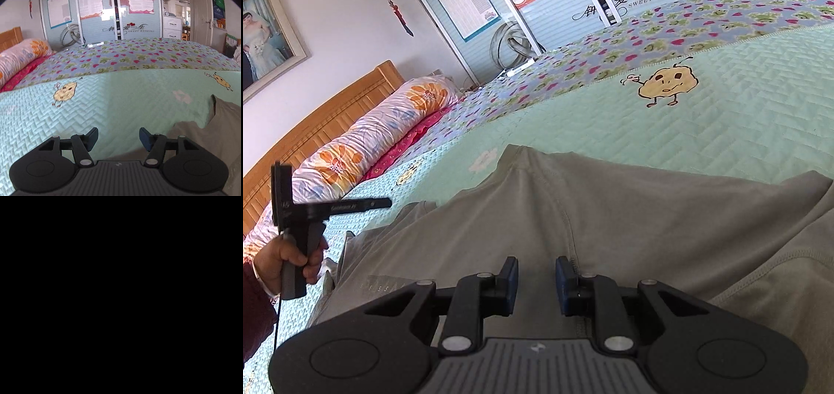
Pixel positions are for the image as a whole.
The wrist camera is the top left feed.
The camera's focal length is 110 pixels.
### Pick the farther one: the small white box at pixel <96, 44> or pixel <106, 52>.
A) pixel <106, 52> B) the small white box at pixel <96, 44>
B

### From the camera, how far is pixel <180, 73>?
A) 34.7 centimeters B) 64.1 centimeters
A

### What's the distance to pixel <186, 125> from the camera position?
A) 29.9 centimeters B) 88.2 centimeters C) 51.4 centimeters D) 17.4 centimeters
D

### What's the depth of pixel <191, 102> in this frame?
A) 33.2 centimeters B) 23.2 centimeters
B

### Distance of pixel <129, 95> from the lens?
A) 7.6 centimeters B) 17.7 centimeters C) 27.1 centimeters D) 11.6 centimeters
C

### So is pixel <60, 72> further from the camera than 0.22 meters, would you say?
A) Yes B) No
A

